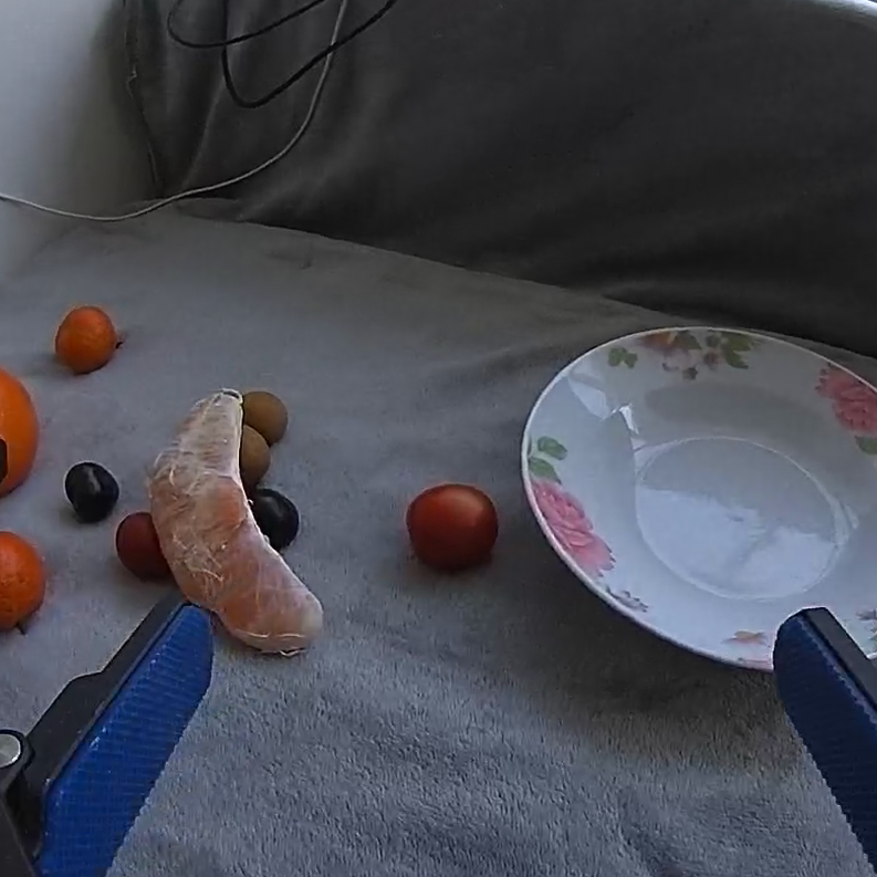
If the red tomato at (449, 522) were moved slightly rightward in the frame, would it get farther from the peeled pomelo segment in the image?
Yes.
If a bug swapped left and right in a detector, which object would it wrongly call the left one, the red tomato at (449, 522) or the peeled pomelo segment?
The red tomato.
